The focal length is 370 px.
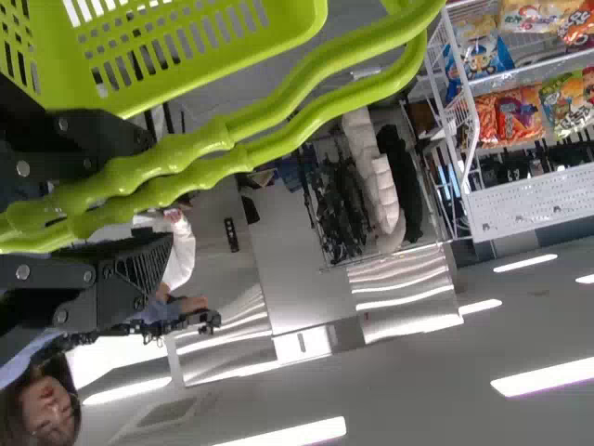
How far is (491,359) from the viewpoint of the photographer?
10.756 ft

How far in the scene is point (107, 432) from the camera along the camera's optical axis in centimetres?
375.1

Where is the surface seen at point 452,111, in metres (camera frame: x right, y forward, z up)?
(0.618, 1.435, 0.425)

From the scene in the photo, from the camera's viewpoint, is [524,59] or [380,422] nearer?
[524,59]

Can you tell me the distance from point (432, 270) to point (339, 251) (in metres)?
1.102

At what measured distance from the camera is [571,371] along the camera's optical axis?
271.5 centimetres

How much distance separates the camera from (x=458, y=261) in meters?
7.857

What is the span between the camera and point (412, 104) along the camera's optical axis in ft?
12.200

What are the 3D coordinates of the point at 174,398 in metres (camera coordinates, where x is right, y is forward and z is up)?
(-1.456, 4.313, -2.129)

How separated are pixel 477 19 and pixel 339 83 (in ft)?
6.136

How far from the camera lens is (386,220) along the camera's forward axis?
318.2cm

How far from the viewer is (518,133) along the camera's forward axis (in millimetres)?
1375

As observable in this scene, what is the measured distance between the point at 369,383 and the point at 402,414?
726mm

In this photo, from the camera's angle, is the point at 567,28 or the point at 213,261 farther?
the point at 213,261

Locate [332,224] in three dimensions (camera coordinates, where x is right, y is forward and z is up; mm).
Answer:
(322, 3232, -43)

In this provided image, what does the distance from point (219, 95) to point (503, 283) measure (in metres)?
5.531

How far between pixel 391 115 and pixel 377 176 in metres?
1.080

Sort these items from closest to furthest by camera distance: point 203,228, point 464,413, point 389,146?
1. point 464,413
2. point 389,146
3. point 203,228

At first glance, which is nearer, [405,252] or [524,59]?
[524,59]

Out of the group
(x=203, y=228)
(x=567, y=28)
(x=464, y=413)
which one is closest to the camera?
(x=567, y=28)

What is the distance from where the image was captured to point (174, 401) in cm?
415.5

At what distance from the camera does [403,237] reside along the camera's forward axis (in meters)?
3.203

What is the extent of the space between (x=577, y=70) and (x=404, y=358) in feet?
10.444
